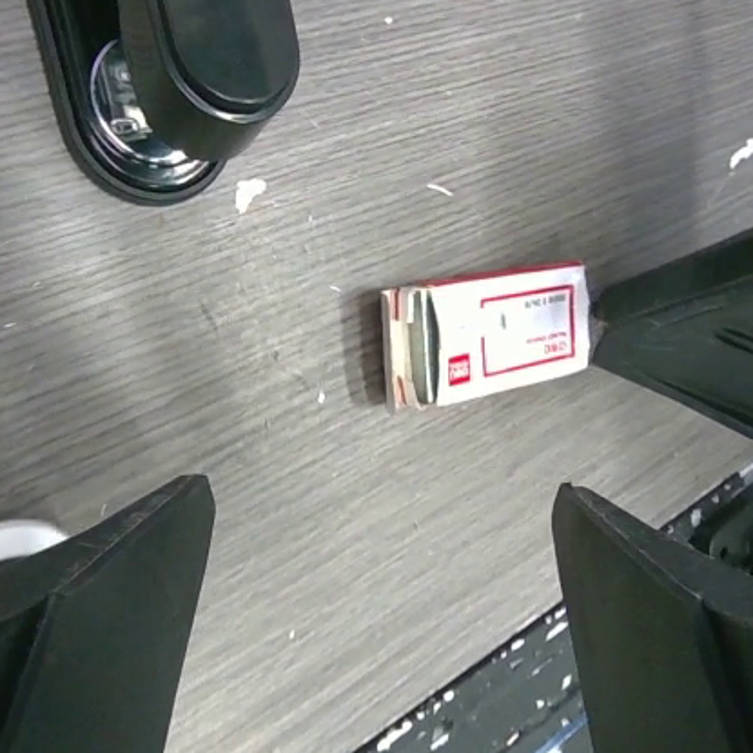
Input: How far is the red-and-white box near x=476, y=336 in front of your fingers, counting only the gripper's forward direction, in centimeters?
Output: 8.5 cm ahead.
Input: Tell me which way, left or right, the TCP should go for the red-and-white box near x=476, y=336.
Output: Right, as far as I can tell.
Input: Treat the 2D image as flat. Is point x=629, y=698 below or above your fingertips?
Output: Point x=629, y=698 appears below the fingertips in the 2D image.
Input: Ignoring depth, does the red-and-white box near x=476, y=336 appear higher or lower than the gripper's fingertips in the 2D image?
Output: The red-and-white box near x=476, y=336 is higher in the 2D image.
